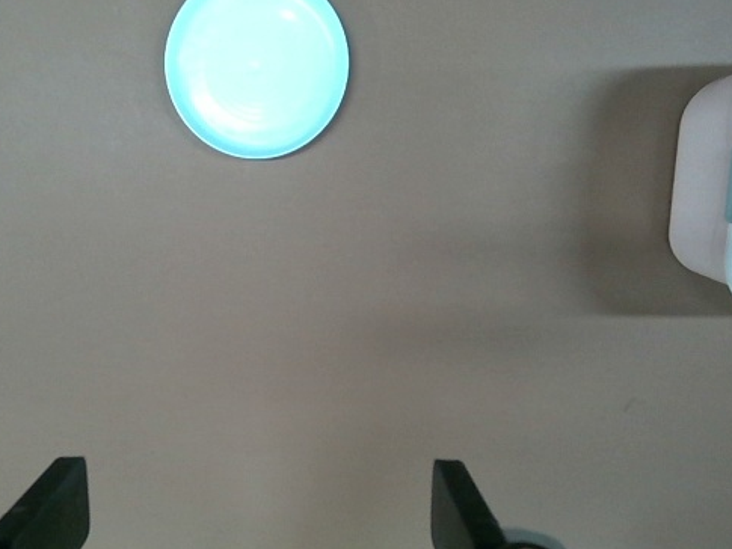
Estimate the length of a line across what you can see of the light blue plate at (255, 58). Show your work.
Physical span: about 18.5 cm
Edge pixels: (165, 62), (347, 62)
Apparent span = 347 - 165 = 182 px
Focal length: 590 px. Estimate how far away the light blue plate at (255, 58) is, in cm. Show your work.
Distance from the camera = focal length * physical span / apparent span = 590 * 18.5 / 182 = 60.0 cm
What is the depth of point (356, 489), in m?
0.69
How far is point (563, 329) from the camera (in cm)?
63.7
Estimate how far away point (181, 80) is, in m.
0.60
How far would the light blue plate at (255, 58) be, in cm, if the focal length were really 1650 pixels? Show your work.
Distance from the camera = focal length * physical span / apparent span = 1650 * 18.5 / 182 = 167.7 cm
